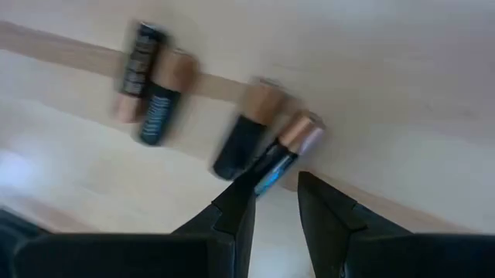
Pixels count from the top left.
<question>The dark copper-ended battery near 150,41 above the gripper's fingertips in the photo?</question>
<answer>yes</answer>
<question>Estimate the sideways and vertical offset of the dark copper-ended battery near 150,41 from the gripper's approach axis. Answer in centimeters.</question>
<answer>left by 5.5 cm; up by 5.8 cm</answer>
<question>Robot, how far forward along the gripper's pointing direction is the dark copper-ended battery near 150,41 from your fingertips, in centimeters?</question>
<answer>2.5 cm</answer>
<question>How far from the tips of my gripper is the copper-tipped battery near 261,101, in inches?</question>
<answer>1.4 in</answer>
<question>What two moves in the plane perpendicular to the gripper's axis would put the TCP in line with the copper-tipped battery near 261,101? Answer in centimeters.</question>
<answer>left by 0.6 cm; up by 3.5 cm</answer>
